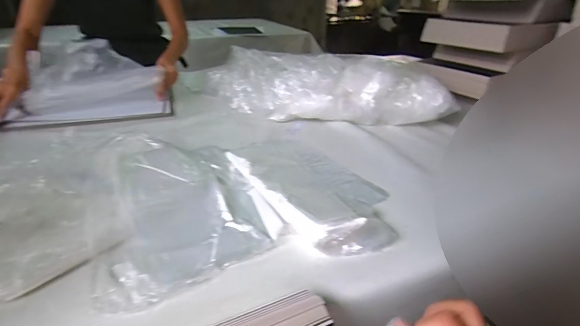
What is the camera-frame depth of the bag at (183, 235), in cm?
53.5
